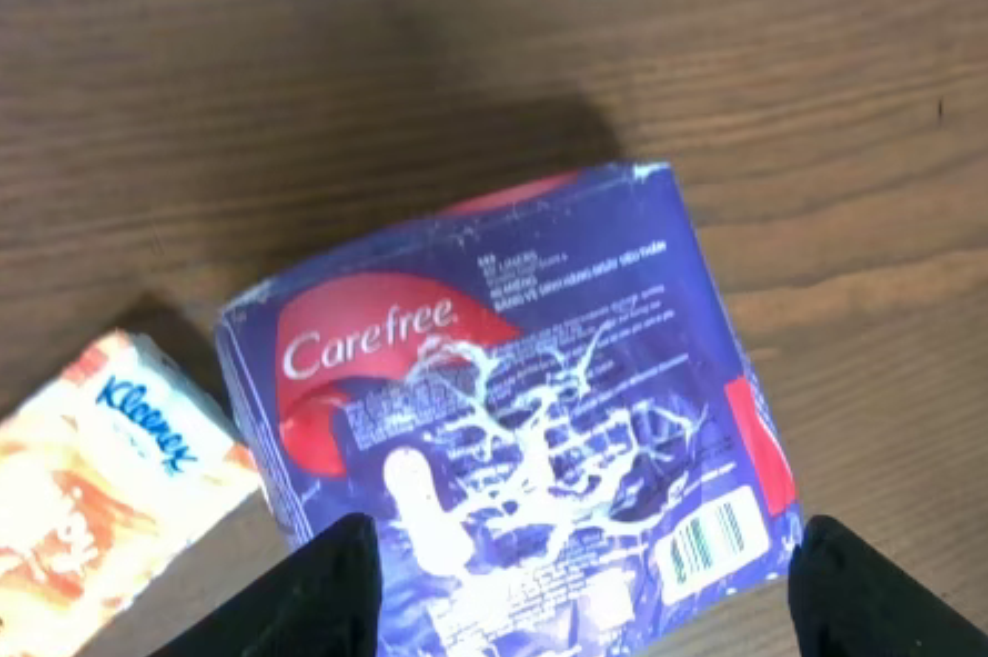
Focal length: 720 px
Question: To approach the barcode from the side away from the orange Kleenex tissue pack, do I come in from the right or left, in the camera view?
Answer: right

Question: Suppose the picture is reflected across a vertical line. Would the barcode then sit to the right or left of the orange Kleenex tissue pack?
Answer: left

